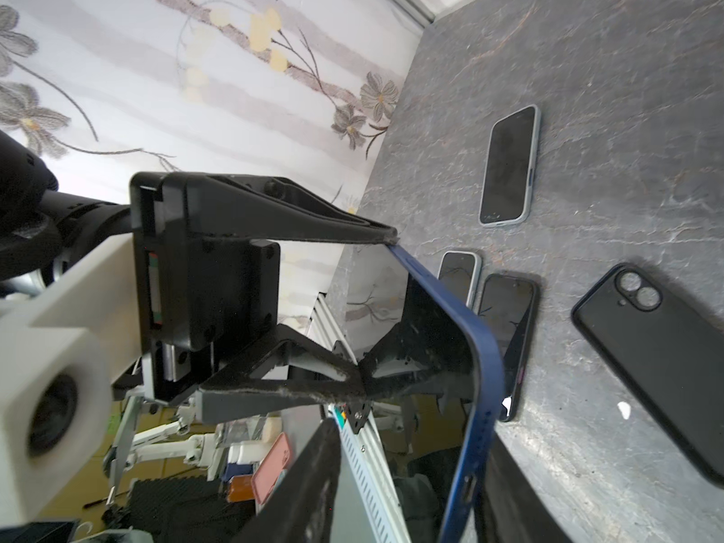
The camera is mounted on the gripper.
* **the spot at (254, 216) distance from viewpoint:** 125 mm
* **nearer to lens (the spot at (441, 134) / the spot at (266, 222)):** the spot at (266, 222)
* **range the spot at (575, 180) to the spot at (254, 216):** 341 mm
